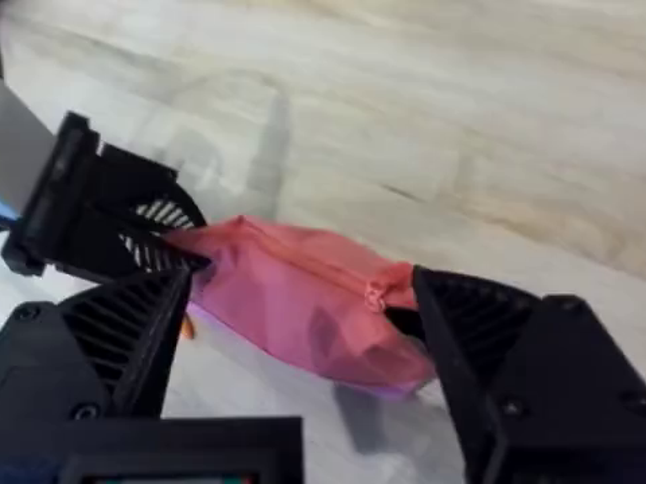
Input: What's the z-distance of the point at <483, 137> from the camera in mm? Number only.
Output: 379
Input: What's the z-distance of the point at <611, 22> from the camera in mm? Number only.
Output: 371
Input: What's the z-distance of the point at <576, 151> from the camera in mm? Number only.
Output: 354
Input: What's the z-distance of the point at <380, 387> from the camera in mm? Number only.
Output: 332
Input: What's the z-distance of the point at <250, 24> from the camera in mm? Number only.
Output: 494
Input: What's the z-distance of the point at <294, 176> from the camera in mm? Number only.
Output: 427
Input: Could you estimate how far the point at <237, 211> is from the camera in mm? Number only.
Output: 438
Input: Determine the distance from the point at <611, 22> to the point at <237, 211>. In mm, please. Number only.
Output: 325
